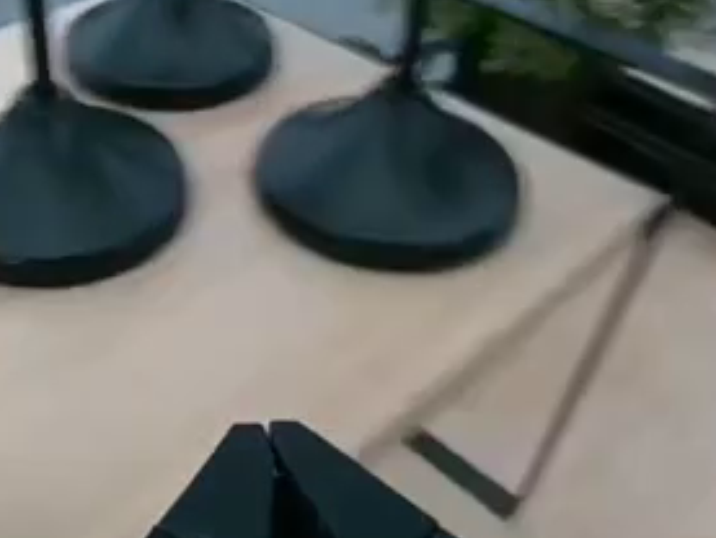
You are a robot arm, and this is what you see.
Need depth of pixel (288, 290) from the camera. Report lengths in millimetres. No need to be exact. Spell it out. One hundred ninety millimetres
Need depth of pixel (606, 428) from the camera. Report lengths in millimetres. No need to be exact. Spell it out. Three hundred seventy-two millimetres
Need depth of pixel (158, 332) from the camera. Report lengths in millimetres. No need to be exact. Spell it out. One hundred seventy-four millimetres
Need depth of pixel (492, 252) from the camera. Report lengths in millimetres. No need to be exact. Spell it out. Two hundred ten millimetres
